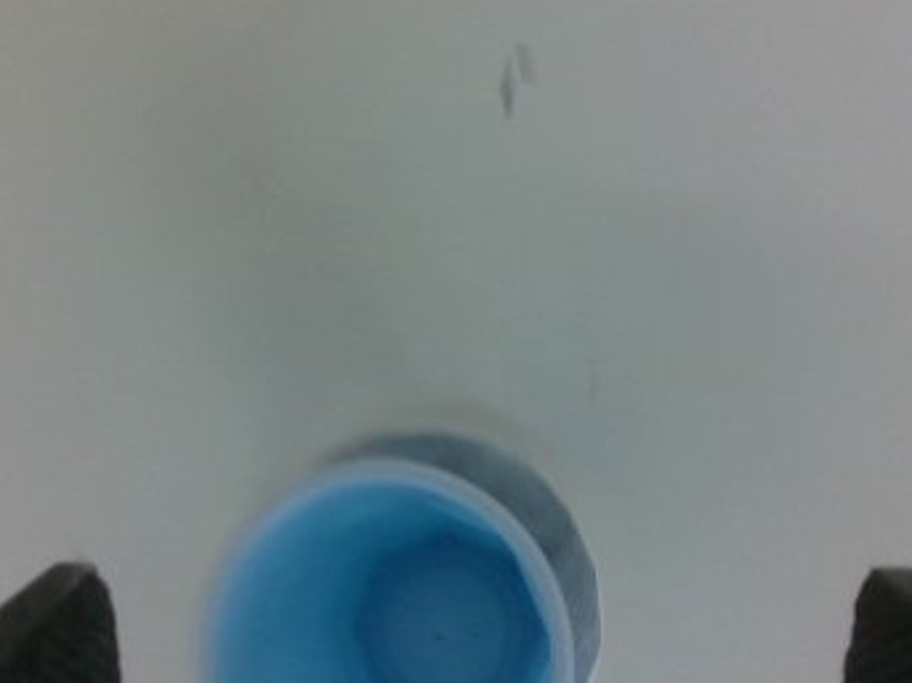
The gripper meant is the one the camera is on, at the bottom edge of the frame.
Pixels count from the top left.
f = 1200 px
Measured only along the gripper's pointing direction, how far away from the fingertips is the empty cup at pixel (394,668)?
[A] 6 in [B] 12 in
A
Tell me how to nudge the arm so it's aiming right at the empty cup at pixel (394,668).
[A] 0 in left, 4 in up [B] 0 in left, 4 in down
B
